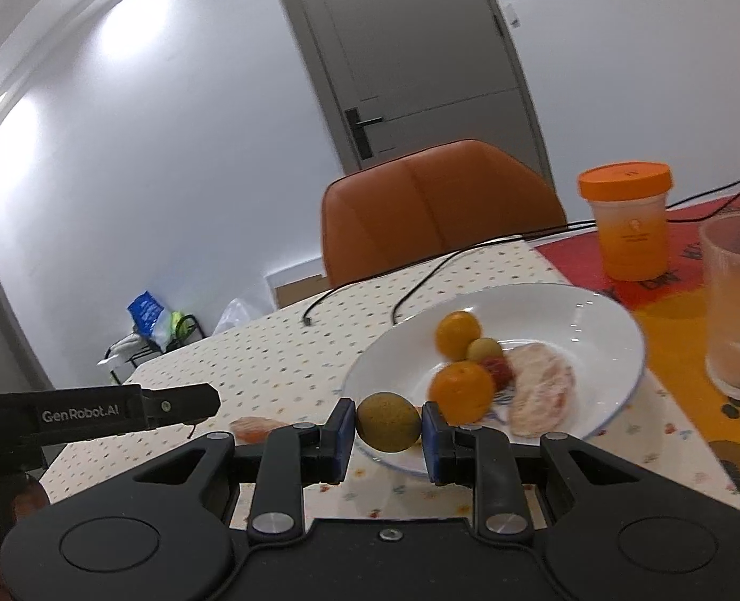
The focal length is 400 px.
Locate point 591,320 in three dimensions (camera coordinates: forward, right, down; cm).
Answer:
(25.6, 15.9, 1.4)

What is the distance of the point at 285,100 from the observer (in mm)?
1571

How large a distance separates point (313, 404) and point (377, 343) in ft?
0.266

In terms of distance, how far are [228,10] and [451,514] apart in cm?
203.5

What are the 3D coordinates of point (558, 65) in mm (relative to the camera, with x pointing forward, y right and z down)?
(1105, 647, -837)

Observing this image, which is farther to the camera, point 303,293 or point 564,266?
point 303,293

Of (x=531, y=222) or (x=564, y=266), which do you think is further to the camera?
(x=531, y=222)

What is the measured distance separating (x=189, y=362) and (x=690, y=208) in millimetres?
790

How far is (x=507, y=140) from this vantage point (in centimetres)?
156.9

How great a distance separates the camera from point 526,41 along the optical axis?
1.258 metres

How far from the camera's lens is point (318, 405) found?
0.336m

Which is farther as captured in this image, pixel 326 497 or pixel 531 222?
pixel 531 222

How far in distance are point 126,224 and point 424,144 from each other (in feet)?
5.128

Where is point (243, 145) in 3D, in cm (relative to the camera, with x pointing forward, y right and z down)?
(165.4, -58.3, -70.5)

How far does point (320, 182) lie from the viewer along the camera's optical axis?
1700 millimetres

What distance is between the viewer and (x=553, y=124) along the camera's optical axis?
1.389m

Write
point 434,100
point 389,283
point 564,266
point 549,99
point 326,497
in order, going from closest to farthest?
point 326,497 → point 564,266 → point 389,283 → point 549,99 → point 434,100

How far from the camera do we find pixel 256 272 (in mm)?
1868

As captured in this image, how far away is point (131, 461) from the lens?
349 mm

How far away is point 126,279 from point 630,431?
91.15 inches

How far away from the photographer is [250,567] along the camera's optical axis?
4.6cm

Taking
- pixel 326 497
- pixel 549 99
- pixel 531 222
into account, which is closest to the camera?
pixel 326 497

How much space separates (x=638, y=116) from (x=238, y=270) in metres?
1.756
